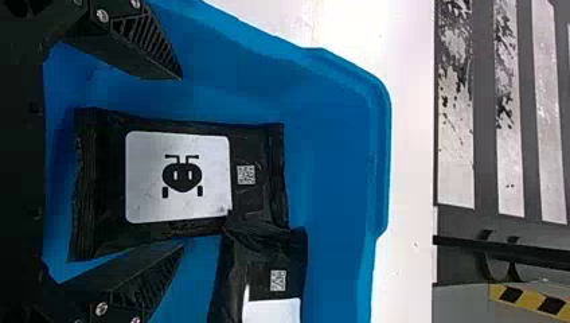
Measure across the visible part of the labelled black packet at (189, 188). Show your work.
Actual size ≈ 13.6 cm
Opposite edges: (76, 184), (285, 192)
Size in pixels = √((285 - 76)² + (192 - 184)²) = 209 px
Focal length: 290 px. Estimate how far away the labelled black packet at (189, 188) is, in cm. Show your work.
Depth = focal length · actual size / size in pixels = 290 · 13.6 / 209 = 18.9 cm
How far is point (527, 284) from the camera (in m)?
1.944
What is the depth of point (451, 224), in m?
1.721
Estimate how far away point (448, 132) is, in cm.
180.0
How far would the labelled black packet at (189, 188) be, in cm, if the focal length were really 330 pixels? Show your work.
Depth = focal length · actual size / size in pixels = 330 · 13.6 / 209 = 21.5 cm
